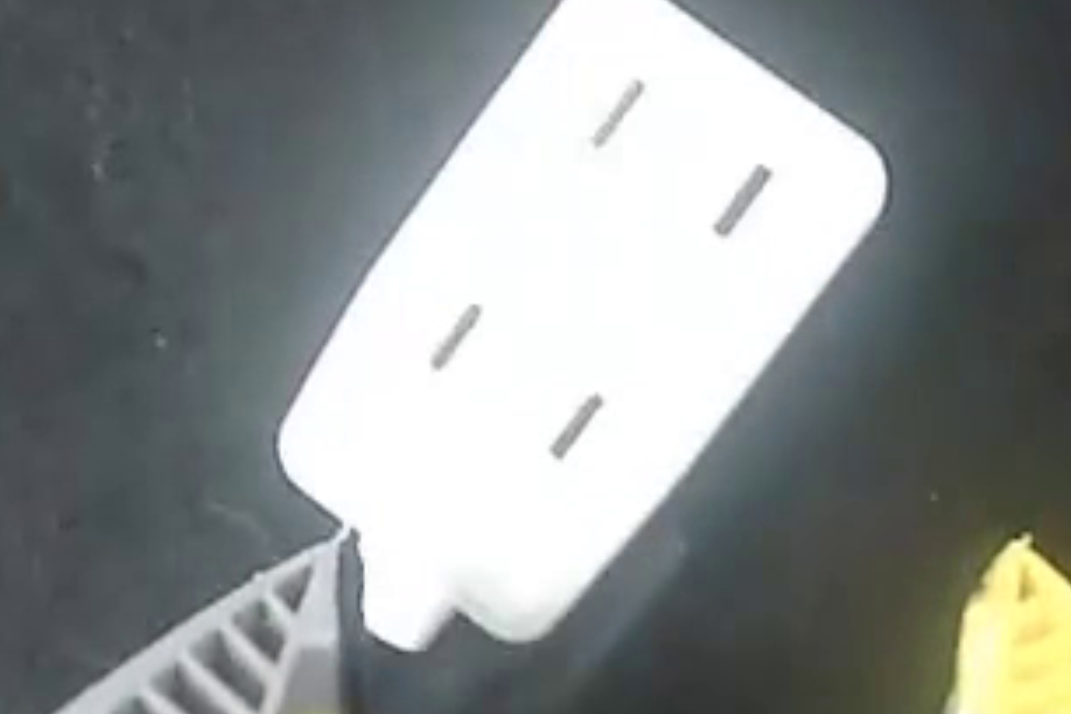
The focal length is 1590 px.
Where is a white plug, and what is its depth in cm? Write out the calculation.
Position in the image: (649, 204)
Opposite edges: (400, 228), (700, 446)
Size in pixels = √((700 − 400)² + (446 − 228)²) = 371 px
Actual size ≈ 3.2 cm
Distance from the camera = focal length × actual size ÷ size in pixels = 1590 × 3.2 ÷ 371 = 13.7 cm
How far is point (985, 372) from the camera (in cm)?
14.1
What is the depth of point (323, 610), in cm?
11.7
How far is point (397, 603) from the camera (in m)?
0.138
